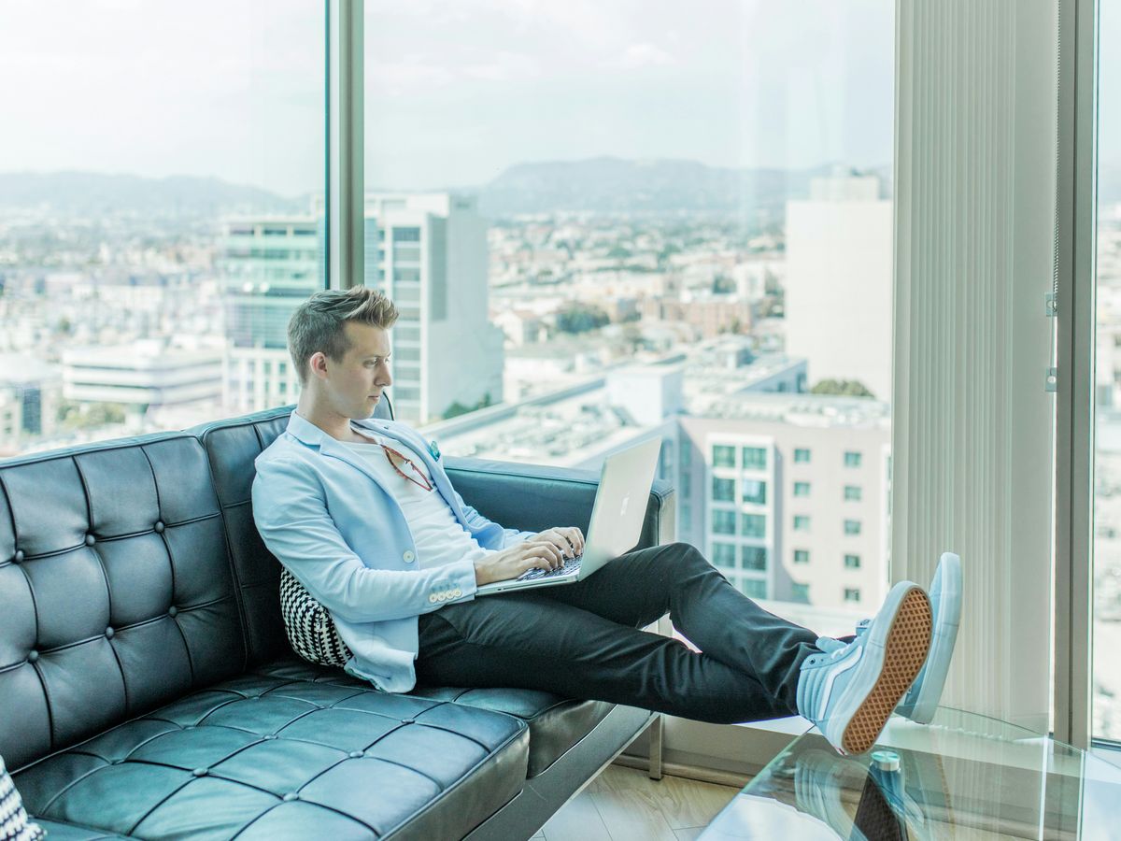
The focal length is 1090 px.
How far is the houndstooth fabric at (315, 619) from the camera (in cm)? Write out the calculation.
Edge pixels: (282, 568), (337, 668)
Actual size ~ 22.4 cm
Apparent size = sqrt((337 - 282)**2 + (668 - 568)**2) = 114 px
Depth = focal length * actual size / apparent size = 1090 * 22.4 / 114 = 214.2 cm
